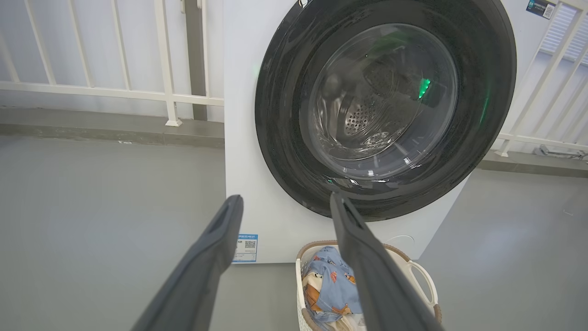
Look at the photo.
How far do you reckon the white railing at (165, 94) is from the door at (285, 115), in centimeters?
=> 94.2cm
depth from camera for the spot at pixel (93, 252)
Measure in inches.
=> 22.2in
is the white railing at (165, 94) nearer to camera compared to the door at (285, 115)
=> no
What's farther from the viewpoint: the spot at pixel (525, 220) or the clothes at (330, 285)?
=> the spot at pixel (525, 220)
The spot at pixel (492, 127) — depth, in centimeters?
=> 41.7cm
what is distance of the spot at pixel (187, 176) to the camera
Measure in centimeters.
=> 91.5cm
